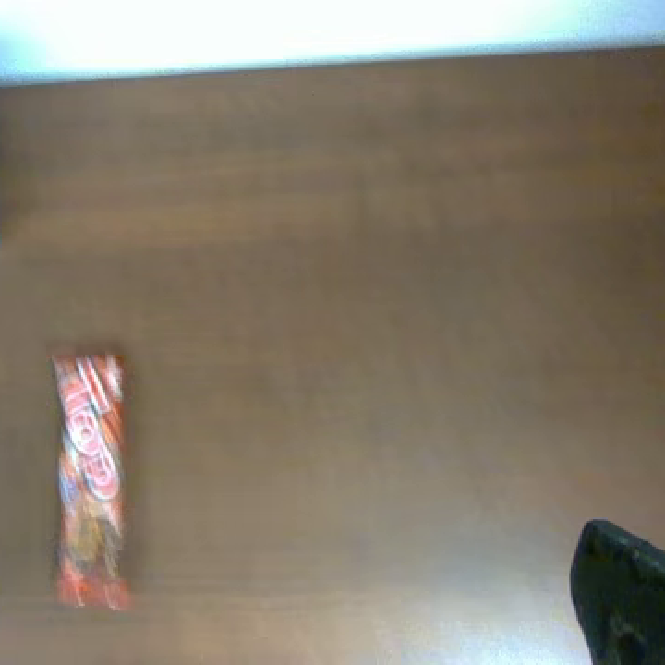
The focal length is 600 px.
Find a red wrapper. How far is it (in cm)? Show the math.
Pixel: (91, 584)
Opposite edges: (89, 355), (93, 604)
Apparent size = √((93 − 89)² + (604 − 355)²) = 249 px
True size ≈ 18.2 cm
Depth = focal length × true size ÷ apparent size = 600 × 18.2 ÷ 249 = 43.9 cm
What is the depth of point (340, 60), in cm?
51.5
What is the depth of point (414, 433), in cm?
45.5
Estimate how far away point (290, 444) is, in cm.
45.2
